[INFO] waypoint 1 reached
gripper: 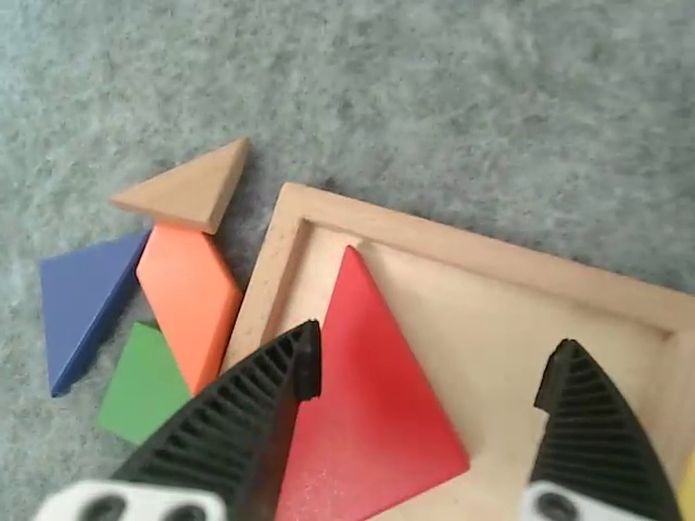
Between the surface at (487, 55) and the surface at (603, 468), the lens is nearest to the surface at (603, 468).
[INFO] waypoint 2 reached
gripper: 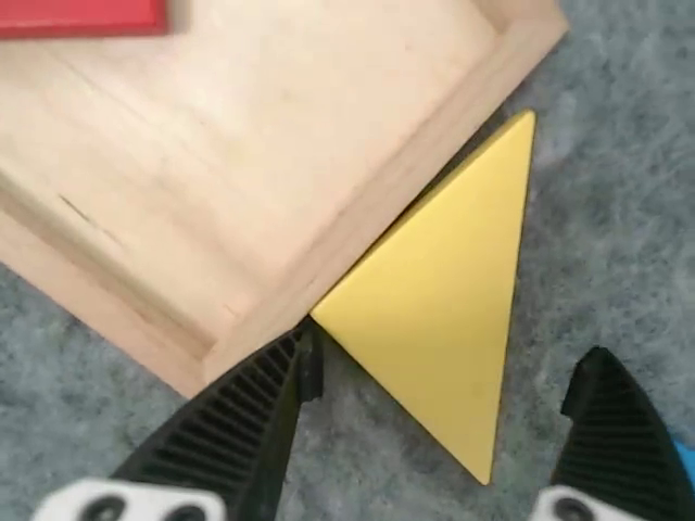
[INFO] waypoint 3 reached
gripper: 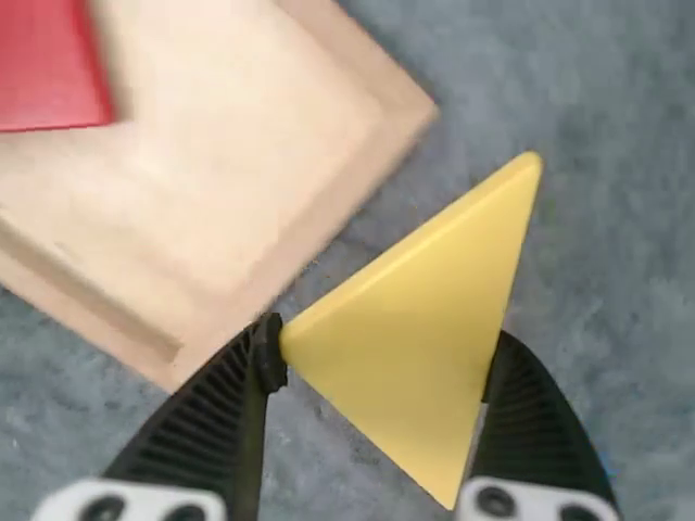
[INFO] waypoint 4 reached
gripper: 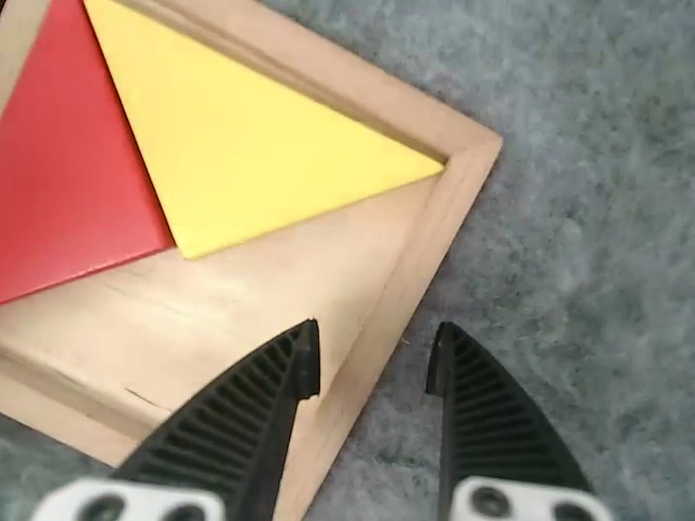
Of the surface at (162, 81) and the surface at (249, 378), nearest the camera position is the surface at (249, 378).
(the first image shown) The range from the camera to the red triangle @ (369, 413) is 6.2 inches.
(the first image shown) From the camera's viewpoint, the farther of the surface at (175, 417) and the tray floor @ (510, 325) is the tray floor @ (510, 325).
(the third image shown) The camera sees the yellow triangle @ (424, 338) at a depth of 4.8 inches.
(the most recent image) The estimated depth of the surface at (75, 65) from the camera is 5.8 inches.
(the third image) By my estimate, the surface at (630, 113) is 6.2 inches from the camera.
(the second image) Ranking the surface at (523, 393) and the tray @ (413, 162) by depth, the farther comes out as the surface at (523, 393).
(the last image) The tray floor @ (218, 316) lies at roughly 6.1 inches from the camera.
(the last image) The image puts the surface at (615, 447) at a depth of 6.0 inches.
